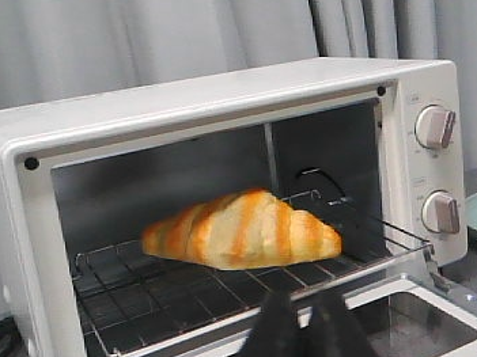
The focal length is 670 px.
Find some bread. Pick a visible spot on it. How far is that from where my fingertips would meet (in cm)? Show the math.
Where the fingertips would meet: at (300, 339), depth: about 11.6 cm
Bread: at (249, 230), depth: about 48.6 cm
Forward = object depth - fingertip depth = 48.6 - 11.6 = 37.0 cm
Right of the fingertips: about -3.8 cm
Down from the fingertips: about 2.6 cm
Distance = sqrt(forward^2 + right^2 + down^2) = sqrt(37.0^2 + (-3.8)^2 + 2.6^2) = 37.3 cm
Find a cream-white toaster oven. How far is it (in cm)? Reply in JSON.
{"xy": [254, 121], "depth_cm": 47.6}
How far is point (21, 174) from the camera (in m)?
0.399
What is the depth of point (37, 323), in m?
0.419
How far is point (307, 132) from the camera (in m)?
0.666
